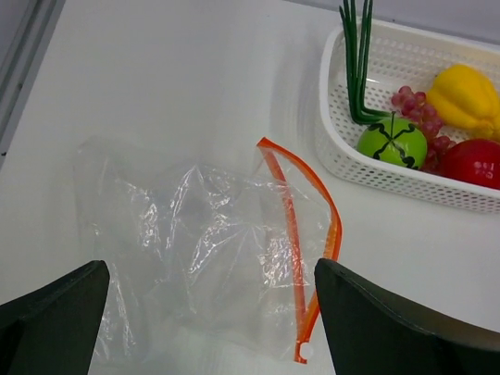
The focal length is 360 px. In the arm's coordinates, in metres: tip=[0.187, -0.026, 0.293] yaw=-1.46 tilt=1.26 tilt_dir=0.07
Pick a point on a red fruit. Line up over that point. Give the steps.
Red fruit: pixel (472, 161)
Where the gripper would land: (180, 333)
Error right in the image ≈ 0.346 m
Error up in the image ≈ 0.199 m
Image right, in the arm's axes = (cos(yaw), sin(yaw)) = (cos(-1.46), sin(-1.46)) = (0.111, -0.994)
Image up, in the arm's axes = (-sin(yaw), cos(yaw)) = (0.994, 0.111)
Move = error right × image right + error up × image up = 0.346 × (0.111, -0.994) + 0.199 × (0.994, 0.111) = (0.236, -0.322) m
New position = tip + move = (0.187, -0.026) + (0.236, -0.322) = (0.423, -0.348) m
Distance to move = √(0.236² + (-0.322)²) = 0.399 m
Lined up before the move (within 0.02 m)? 0.399 ≥ 0.02, so no
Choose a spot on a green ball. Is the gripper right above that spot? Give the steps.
Green ball: pixel (393, 141)
Where the gripper would land: (180, 333)
Error right in the image ≈ 0.248 m
Error up in the image ≈ 0.220 m
Image right, in the arm's axes = (cos(yaw), sin(yaw)) = (cos(-1.46), sin(-1.46)) = (0.111, -0.994)
Image up, in the arm's axes = (-sin(yaw), cos(yaw)) = (0.994, 0.111)
Move = error right × image right + error up × image up = 0.248 × (0.111, -0.994) + 0.220 × (0.994, 0.111) = (0.246, -0.222) m
New position = tip + move = (0.187, -0.026) + (0.246, -0.222) = (0.433, -0.248) m
Distance to move = √(0.246² + (-0.222)²) = 0.331 m
Lined up (within 0.02 m)? 0.331 ≥ 0.02, so no
